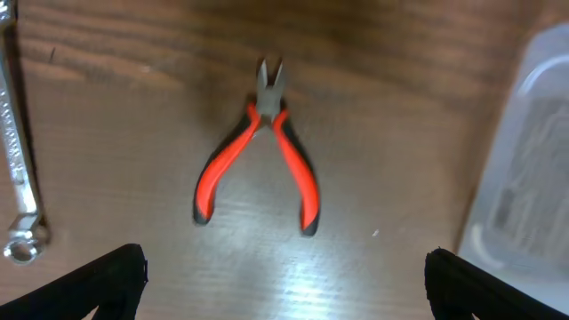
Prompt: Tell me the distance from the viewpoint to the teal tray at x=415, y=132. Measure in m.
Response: No teal tray in this image

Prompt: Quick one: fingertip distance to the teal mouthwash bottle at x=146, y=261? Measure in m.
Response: Not in frame

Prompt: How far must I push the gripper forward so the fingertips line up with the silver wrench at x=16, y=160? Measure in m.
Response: 0.089

